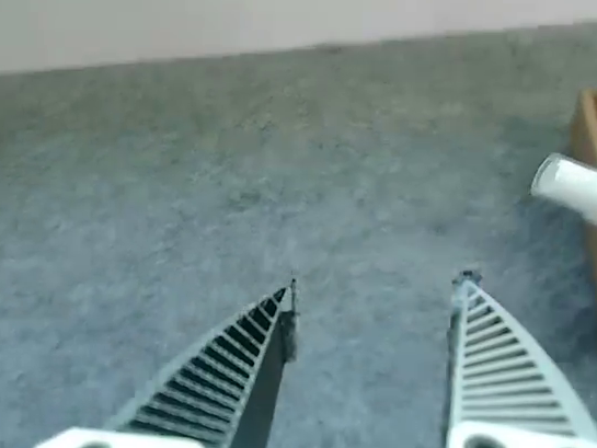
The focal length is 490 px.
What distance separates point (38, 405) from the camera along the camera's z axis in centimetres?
23.1

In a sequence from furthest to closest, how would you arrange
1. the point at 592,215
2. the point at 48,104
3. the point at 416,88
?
the point at 48,104 > the point at 416,88 > the point at 592,215

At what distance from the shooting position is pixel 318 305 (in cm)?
24.8

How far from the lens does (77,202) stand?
13.00 inches

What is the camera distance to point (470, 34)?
16.43 inches

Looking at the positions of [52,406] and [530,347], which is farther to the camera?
[52,406]

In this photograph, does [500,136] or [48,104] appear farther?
[48,104]

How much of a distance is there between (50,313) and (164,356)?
7.5 cm

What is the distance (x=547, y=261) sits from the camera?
0.25 m

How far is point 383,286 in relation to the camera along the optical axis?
0.822 feet

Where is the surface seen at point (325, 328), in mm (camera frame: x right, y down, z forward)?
(13, 50, 238)

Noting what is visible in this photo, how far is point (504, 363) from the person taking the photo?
9.4cm

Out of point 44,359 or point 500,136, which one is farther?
point 500,136

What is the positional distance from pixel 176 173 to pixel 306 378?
0.18 metres

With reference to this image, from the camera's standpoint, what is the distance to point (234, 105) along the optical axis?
38.6cm

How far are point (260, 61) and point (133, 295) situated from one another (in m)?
0.25

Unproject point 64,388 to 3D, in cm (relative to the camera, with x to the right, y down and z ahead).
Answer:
(-11.0, 7.7, 23.6)

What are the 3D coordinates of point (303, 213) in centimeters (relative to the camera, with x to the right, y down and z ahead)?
(0.3, -0.7, 29.4)

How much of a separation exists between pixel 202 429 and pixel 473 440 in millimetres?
45

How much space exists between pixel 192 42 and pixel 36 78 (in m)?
0.15

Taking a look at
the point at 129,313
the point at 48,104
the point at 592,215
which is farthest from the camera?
the point at 48,104

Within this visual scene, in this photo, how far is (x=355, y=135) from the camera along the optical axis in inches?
13.44

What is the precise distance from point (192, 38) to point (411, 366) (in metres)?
0.36
